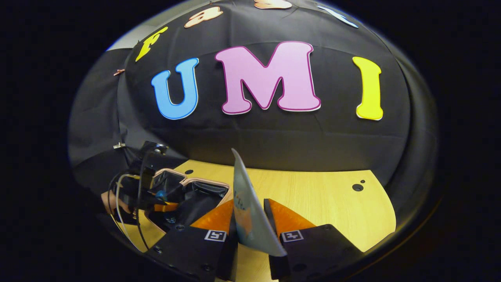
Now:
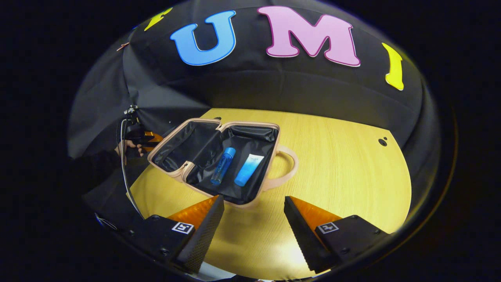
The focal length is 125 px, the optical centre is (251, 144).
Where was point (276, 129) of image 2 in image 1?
[228, 188]
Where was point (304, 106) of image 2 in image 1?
[267, 162]
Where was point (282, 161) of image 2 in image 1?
hidden
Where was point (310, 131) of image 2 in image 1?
[268, 188]
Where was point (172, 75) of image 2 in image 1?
[155, 123]
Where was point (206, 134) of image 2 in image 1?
[173, 185]
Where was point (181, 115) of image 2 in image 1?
[161, 162]
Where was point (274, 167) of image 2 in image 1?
hidden
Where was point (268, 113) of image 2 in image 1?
[234, 169]
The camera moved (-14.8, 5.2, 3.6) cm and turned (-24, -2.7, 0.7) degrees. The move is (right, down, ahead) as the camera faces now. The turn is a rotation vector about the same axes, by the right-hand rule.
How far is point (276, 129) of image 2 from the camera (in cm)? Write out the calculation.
Same point in image 1: (228, 188)
Lens distortion: too large to triangulate
Depth by eye ≈ 42.6 cm
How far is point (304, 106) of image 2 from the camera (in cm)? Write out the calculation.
Same point in image 1: (267, 162)
Lens distortion: too large to triangulate
Depth by eye ≈ 52.9 cm
